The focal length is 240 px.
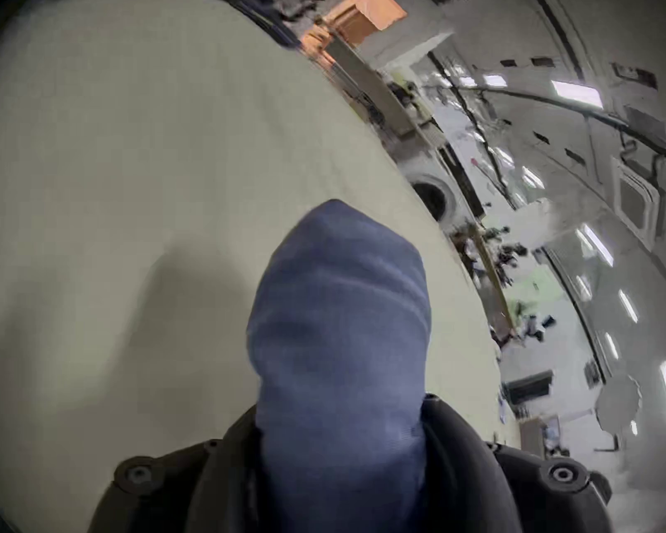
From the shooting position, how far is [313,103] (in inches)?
16.54

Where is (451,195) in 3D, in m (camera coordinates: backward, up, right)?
(-1.322, 0.460, 0.736)

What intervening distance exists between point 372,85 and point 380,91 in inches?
2.19

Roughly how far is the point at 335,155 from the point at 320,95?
10.80 inches

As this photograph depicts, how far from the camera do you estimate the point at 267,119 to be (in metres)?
0.258

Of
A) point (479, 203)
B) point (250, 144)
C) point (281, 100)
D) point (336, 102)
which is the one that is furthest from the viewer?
point (479, 203)

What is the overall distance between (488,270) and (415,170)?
3.295 ft

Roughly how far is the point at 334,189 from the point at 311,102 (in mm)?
255

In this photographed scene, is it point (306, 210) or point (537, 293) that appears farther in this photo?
point (537, 293)

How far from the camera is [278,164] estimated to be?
23.9cm

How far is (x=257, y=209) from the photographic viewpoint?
0.191 meters

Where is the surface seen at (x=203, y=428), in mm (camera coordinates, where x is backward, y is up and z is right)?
(-93, -83, -70)

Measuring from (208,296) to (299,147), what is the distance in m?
0.241

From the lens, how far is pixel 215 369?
0.115 metres

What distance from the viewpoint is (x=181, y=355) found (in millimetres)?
104

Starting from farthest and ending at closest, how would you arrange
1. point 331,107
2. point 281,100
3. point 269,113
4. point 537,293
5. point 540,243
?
point 540,243 → point 537,293 → point 331,107 → point 281,100 → point 269,113

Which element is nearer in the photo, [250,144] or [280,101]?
[250,144]

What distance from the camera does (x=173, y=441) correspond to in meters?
0.077

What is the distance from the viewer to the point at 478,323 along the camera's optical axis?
0.914 meters

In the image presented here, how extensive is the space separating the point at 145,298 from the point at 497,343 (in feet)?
16.143

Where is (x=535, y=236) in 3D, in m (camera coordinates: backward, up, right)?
(-5.169, 1.005, 5.870)

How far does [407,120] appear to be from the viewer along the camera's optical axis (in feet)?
3.786

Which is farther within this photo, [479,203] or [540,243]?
[540,243]
